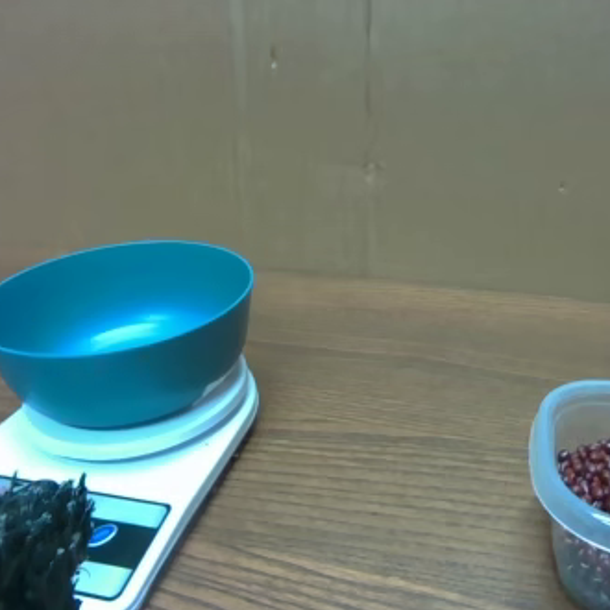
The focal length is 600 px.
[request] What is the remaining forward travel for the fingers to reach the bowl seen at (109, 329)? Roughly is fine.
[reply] approximately 0.32 m
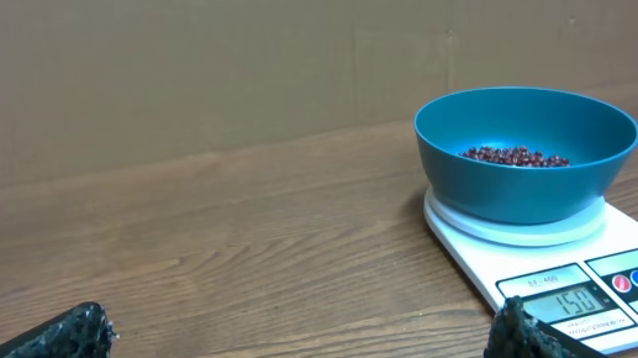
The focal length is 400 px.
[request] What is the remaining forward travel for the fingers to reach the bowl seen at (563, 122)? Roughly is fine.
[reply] approximately 0.29 m
